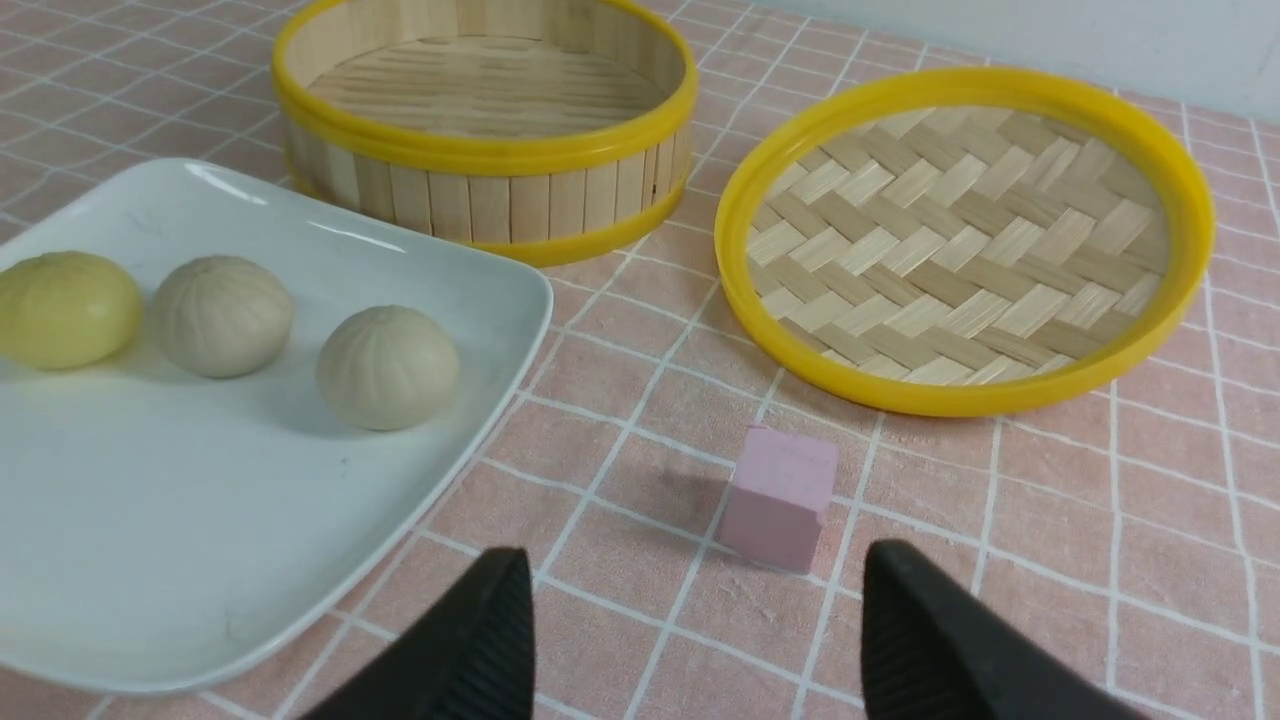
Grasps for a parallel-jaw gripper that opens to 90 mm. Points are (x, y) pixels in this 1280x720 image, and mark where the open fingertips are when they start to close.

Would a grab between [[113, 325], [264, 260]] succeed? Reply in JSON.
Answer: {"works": false, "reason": "slips"}

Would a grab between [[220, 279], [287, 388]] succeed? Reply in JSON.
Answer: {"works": true}

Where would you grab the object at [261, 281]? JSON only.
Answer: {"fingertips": [[132, 367], [327, 317]]}

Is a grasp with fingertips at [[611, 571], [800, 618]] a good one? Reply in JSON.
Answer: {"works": false, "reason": "misses"}

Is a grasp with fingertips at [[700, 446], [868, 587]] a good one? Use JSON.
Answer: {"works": true}

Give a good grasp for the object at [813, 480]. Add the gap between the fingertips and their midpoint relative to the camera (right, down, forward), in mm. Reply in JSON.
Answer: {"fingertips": [[701, 495], [849, 534]], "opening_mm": 56, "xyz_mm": [43, 51, 337]}

